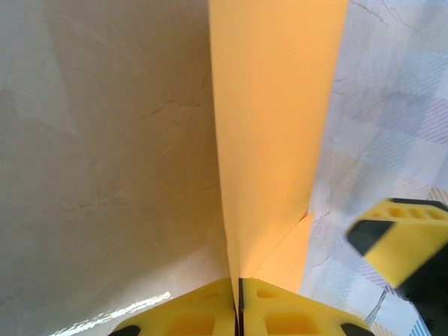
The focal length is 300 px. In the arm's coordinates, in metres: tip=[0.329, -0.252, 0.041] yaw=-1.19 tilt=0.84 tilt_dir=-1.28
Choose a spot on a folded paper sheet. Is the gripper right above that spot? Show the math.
Folded paper sheet: at (274, 112)
Going straight down, the gripper lands at: (192, 259)
Error right in the picture ≈ 0.042 m
Error up in the picture ≈ 0.045 m
Picture right, in the arm's axes = (cos(yaw), sin(yaw)) = (cos(-1.19), sin(-1.19)) = (0.372, -0.928)
Picture up, in the arm's axes = (-sin(yaw), cos(yaw)) = (0.928, 0.372)
Move = error right × picture right + error up × picture up = 0.042 × (0.372, -0.928) + 0.045 × (0.928, 0.372) = (0.057, -0.022) m
New position = tip + move = (0.329, -0.252) + (0.057, -0.022) = (0.386, -0.274) m
Distance to move = √(0.057² + (-0.022)²) = 0.061 m
Lined up (within 0.02 m)? 0.061 ≥ 0.02, so no
